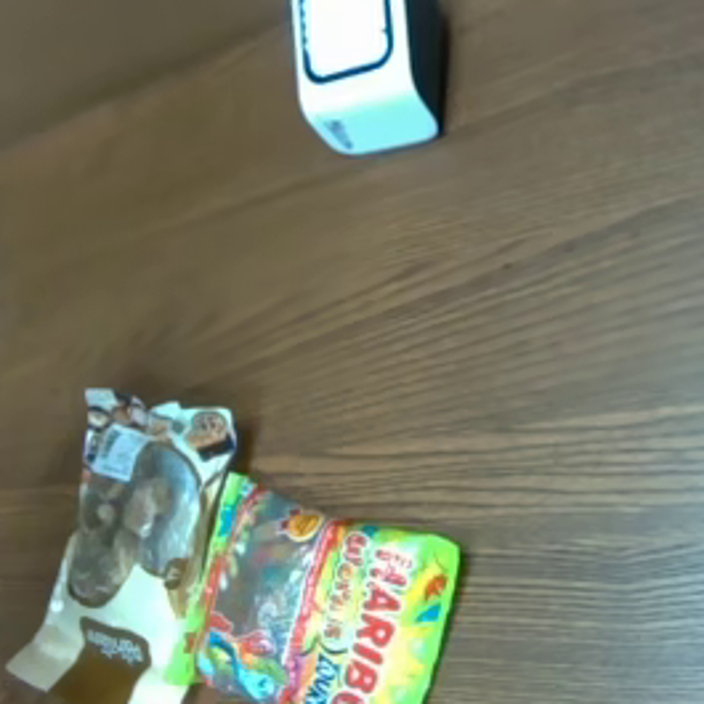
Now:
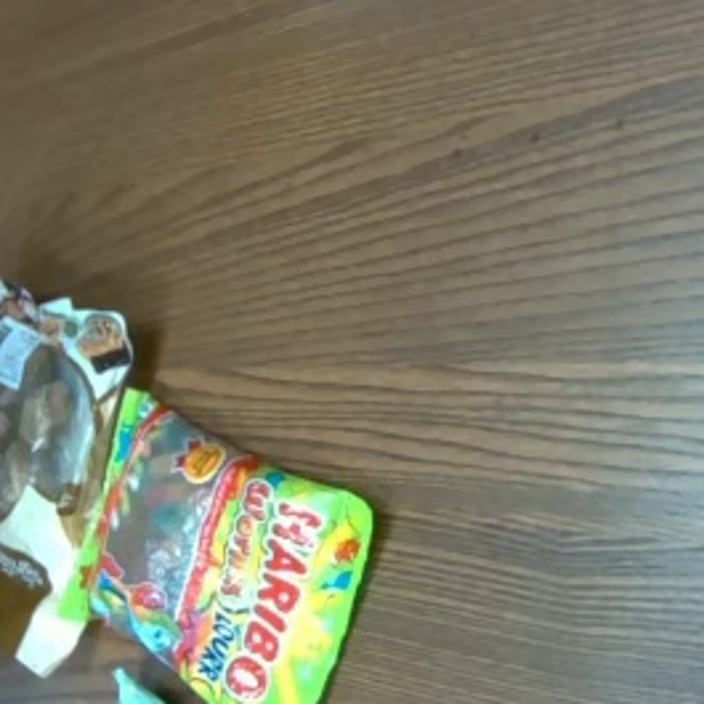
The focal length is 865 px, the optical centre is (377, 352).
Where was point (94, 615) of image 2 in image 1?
[198, 676]
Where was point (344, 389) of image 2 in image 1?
[423, 456]
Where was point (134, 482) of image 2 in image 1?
[240, 547]
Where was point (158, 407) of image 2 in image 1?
[257, 487]
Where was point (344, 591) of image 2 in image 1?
[434, 622]
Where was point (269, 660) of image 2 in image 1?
[368, 692]
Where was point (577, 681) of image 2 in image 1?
[642, 670]
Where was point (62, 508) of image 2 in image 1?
[169, 582]
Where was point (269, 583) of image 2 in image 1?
[367, 622]
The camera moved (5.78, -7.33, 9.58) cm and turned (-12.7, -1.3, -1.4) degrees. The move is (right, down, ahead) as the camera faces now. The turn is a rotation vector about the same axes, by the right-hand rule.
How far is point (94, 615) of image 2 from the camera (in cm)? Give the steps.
In image 1: (198, 676)
Lens distortion: small
Corrected for the turn = (198, 676) rotated by (12.7, 1.3, 1.4) degrees = (222, 466)
Disparity in y = 466 - 615 = -149 px
Pixels from centre = 466 - 352 = 114 px
Depth = (focal length * move down - pixels from centre * move ahead) / disparity = (865 * (-7.33) - 114 * 9.58) / (-149) = (-6340.45 - 1092.12) / (-149) = -7432.57 / (-149) = 49.9 cm
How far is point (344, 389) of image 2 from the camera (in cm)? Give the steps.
In image 1: (423, 456)
Lens distortion: small
Corrected for the turn = (423, 456) rotated by (12.7, 1.3, 1.4) degrees = (442, 265)
Disparity in y = 265 - 389 = -124 px
Pixels from centre = 265 - 352 = -87 px
Depth = (focal length * move down - pixels from centre * move ahead) / disparity = (865 * (-7.33) - (-87) * 9.58) / (-124) = (-6340.45 - (-833.46)) / (-124) = -5506.99 / (-124) = 44.4 cm
